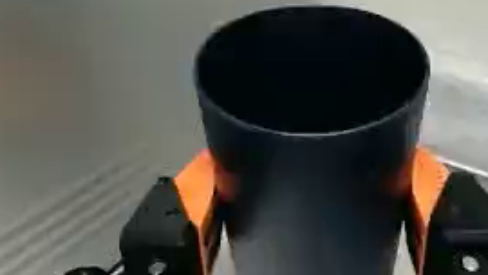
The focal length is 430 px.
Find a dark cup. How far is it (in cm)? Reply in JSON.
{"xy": [311, 93], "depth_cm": 19.5}
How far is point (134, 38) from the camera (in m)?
0.229
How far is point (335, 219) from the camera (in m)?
0.128
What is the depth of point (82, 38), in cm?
20.3
